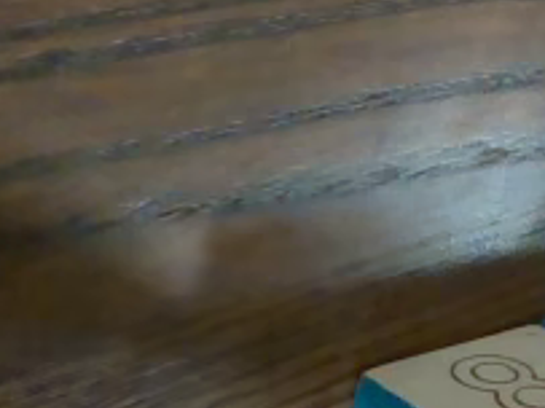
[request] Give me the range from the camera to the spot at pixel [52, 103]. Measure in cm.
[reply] 8.8 cm.
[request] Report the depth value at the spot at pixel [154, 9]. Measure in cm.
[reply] 9.0 cm.
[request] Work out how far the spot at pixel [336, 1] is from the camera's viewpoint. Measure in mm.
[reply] 99 mm.
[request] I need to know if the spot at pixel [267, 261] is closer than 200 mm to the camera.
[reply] Yes.
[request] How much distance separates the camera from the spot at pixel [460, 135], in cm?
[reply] 11.1 cm.
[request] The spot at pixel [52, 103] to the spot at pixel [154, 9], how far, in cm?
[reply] 1.3 cm.
